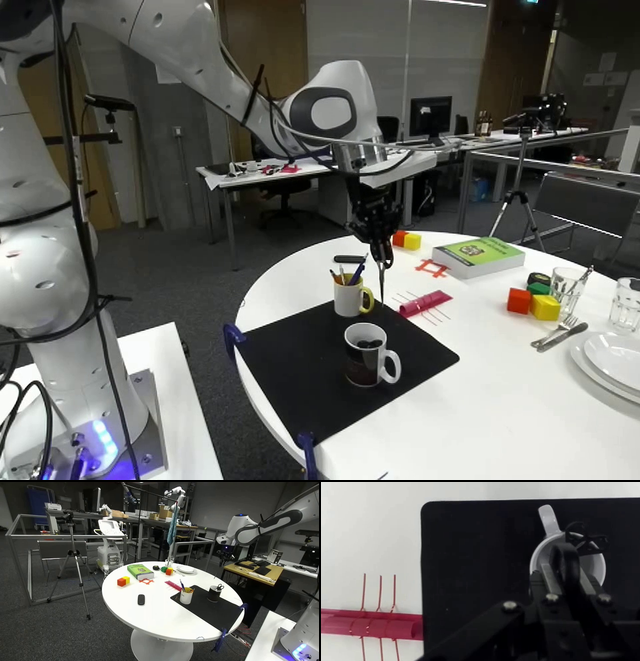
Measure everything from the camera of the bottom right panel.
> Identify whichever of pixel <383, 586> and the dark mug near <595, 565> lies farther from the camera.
Pixel <383, 586>
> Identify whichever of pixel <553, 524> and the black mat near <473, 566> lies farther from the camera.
The black mat near <473, 566>
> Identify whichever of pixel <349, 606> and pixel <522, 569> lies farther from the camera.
Pixel <349, 606>
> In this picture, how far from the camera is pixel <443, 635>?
Around 19.5 inches
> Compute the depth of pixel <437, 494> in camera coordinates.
Around 18.2 inches
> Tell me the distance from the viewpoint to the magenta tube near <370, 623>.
Around 19.5 inches
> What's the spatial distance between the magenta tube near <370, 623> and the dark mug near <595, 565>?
Around 14.1 inches
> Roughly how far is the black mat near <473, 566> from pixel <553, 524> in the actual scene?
Around 6.3 inches
